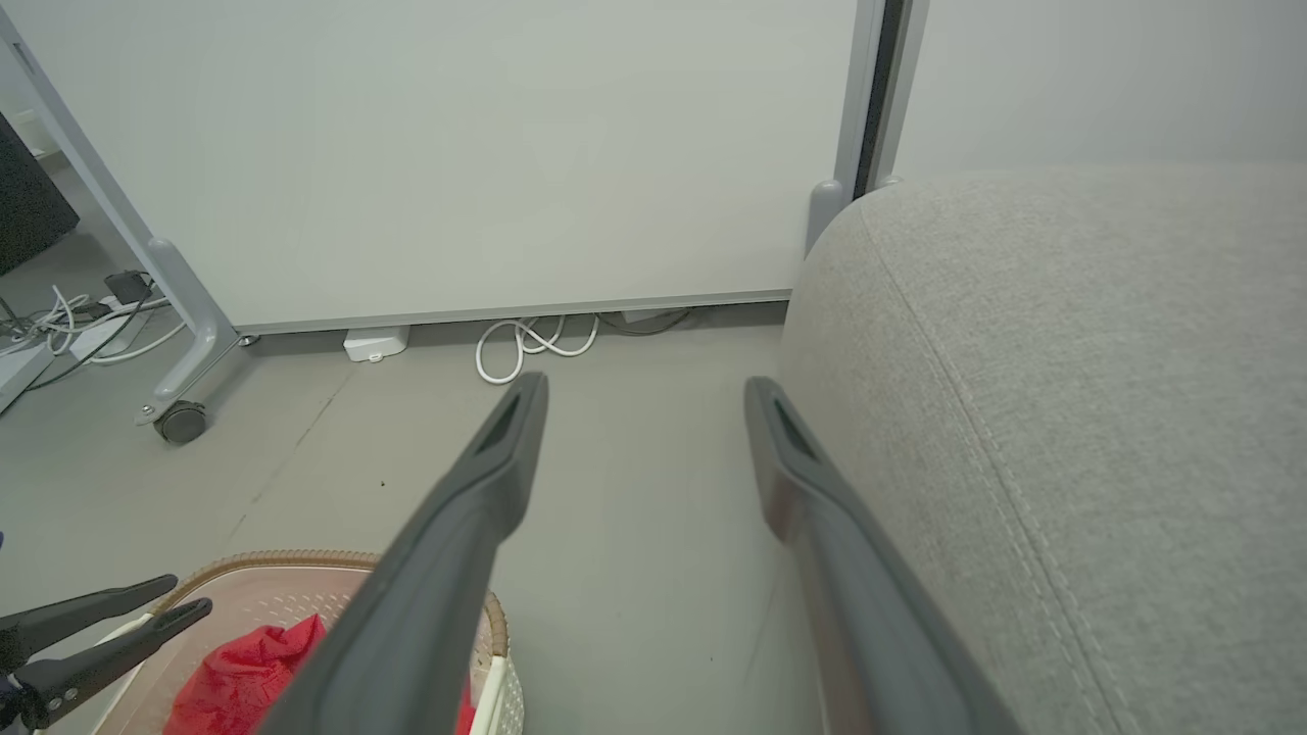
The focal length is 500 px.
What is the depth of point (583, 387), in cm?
73.4
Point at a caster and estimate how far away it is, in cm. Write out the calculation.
Position in the image: (179, 425)
Edges: (164, 439), (202, 405)
Size in the image = sqrt((202 - 164)**2 + (439 - 405)**2) = 51 px
Physical size ~ 6.8 cm
Distance from the camera = focal length * physical size / size in the image = 500 * 6.8 / 51 = 66.7 cm
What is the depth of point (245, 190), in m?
0.650
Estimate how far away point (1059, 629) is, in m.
0.143
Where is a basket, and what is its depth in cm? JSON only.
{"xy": [270, 588], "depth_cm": 39.6}
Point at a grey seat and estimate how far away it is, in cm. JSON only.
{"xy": [1046, 360], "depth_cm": 20.1}
